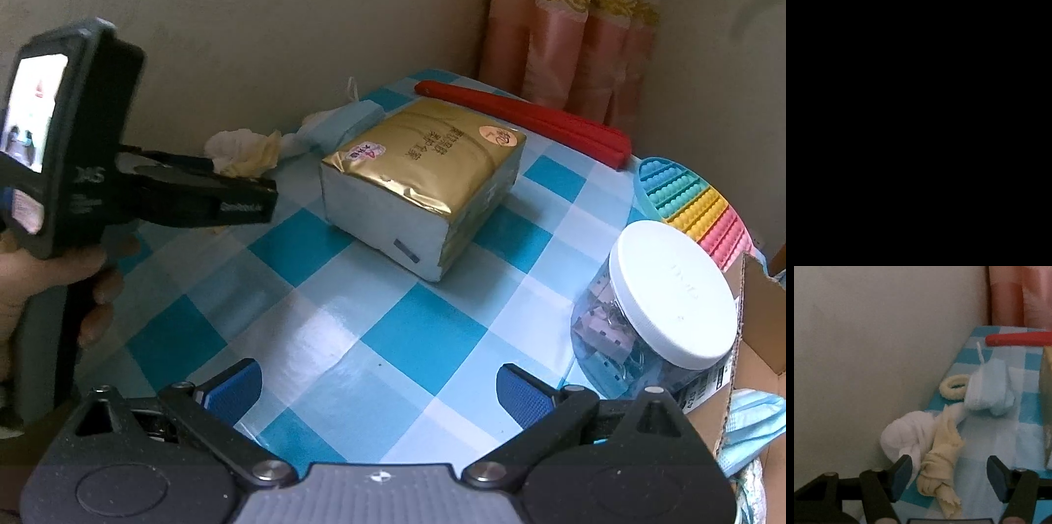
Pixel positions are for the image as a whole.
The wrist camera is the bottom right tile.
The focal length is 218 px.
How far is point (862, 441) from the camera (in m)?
0.16
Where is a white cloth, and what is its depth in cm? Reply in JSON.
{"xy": [903, 435], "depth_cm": 17.7}
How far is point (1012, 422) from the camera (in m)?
0.22
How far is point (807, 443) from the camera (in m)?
0.11
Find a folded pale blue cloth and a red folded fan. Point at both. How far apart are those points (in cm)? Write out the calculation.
Folded pale blue cloth: pixel (989, 390), depth ≈ 21.2 cm
Red folded fan: pixel (1051, 339), depth ≈ 35.0 cm
Difference across the image ≈ 18.1 cm
Depth difference = 35.0 - 21.2 = 13.8 cm
Straight-line distance = sqrt(difference across the image^2 + depth difference^2) = sqrt(18.1^2 + 13.8^2) = 22.8 cm
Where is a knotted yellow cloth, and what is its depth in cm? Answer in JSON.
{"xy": [942, 466], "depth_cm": 16.3}
